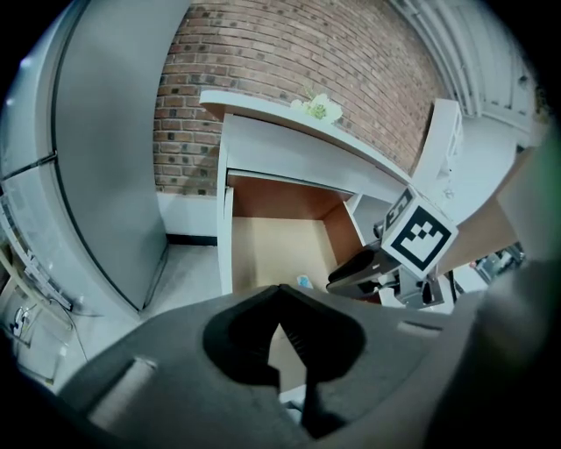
Point to any drawer, then give the depth in cm. (272,245), 31.4 cm
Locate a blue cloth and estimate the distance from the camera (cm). There isn't a blue cloth in this view.
